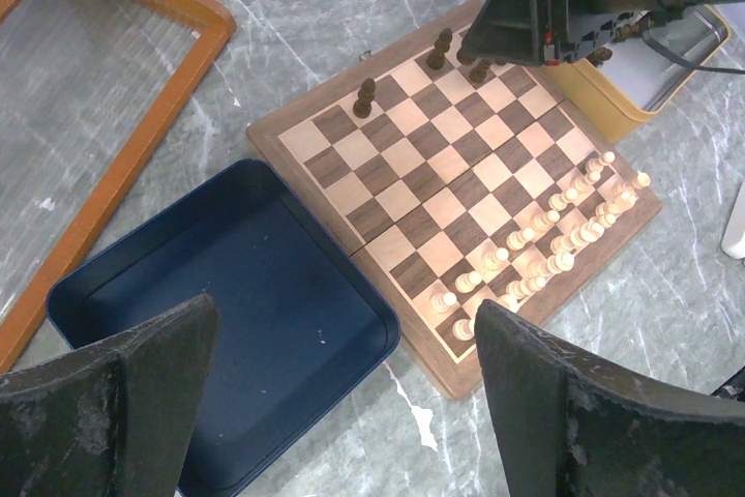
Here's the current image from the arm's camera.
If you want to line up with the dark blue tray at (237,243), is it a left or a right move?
left
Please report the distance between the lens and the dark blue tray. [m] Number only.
0.378
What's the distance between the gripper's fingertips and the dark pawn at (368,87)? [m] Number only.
0.281
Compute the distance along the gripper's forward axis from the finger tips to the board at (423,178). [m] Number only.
0.221
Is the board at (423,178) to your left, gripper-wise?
no
